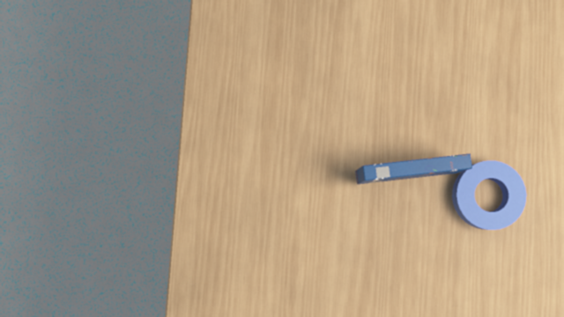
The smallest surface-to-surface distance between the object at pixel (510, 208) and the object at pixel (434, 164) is 0.4 cm.
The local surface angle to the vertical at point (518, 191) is 90°.
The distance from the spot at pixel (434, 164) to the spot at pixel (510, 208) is 10.0 cm.
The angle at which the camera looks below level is 85°.
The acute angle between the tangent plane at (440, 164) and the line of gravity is 90°.
